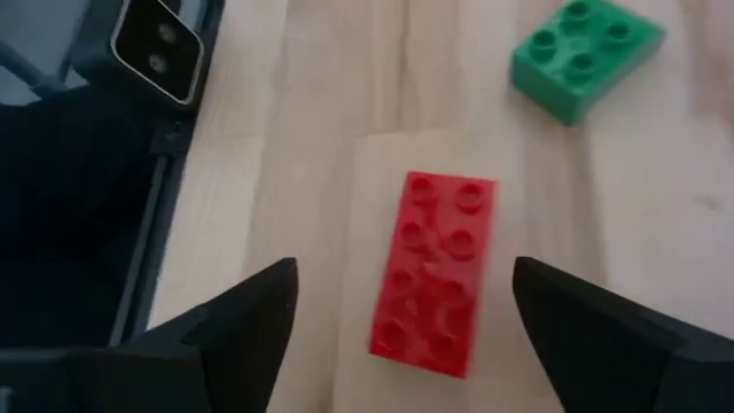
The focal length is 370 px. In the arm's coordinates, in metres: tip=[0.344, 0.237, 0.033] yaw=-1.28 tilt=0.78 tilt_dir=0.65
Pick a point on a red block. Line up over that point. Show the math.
Red block: at (437, 273)
Going straight down, the gripper lands at: (410, 276)
Gap right in the image ≈ 0.008 m
Gap up in the image ≈ 0.001 m
Image right, in the arm's axes = (cos(yaw), sin(yaw)) = (cos(-1.28), sin(-1.28)) = (0.287, -0.958)
Image up, in the arm's axes = (-sin(yaw), cos(yaw)) = (0.958, 0.287)
Move = gap right · image right + gap up · image up = 0.008 · (0.287, -0.958) + 0.001 · (0.958, 0.287) = (0.003, -0.007) m
Target = tip + move = (0.344, 0.237) + (0.003, -0.007) = (0.347, 0.230) m
Length of the move = √(0.003² + (-0.007)²) = 0.008 m
Lined up before moving (within 0.02 m)? 0.008 < 0.02, so yes
